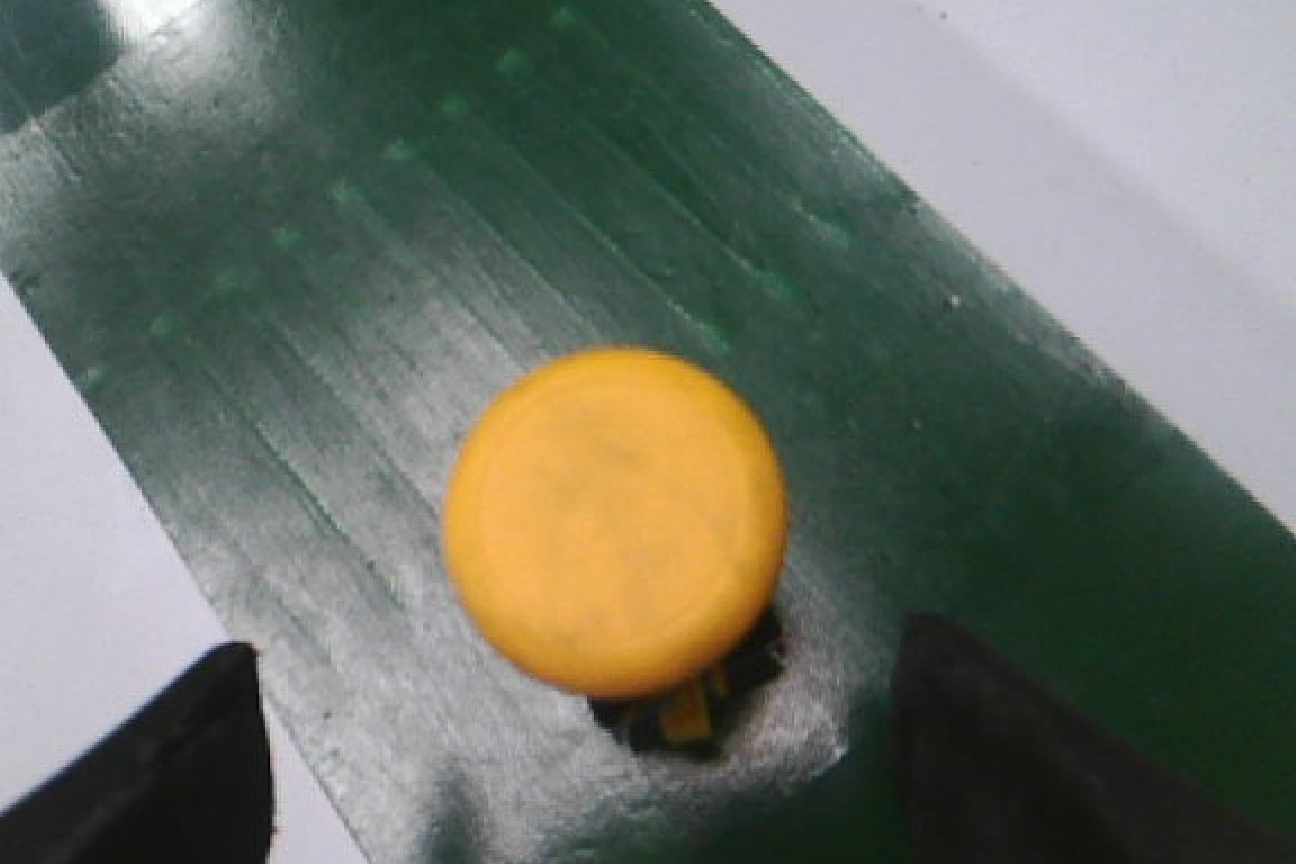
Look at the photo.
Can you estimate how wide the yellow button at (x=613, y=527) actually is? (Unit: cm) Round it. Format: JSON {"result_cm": 4}
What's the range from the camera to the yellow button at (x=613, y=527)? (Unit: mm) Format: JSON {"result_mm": 126}
